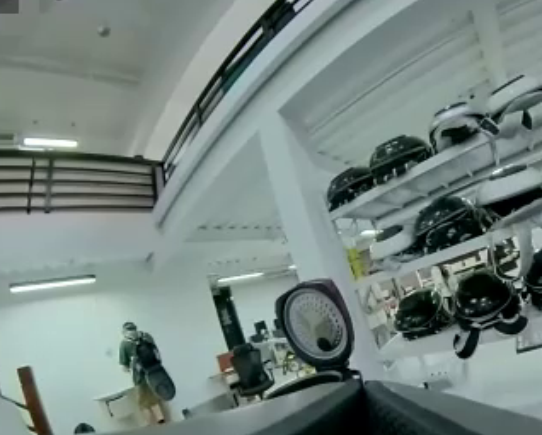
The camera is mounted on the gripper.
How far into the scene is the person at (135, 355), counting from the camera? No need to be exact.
I'd estimate 3.00 m.
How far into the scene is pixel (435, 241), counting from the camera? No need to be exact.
I'd estimate 0.99 m.
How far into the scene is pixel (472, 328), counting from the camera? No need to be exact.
I'd estimate 0.85 m.
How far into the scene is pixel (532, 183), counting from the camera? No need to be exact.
I'd estimate 0.65 m.
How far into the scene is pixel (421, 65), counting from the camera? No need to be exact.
I'd estimate 1.74 m.
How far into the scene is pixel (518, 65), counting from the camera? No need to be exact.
I'd estimate 1.54 m.
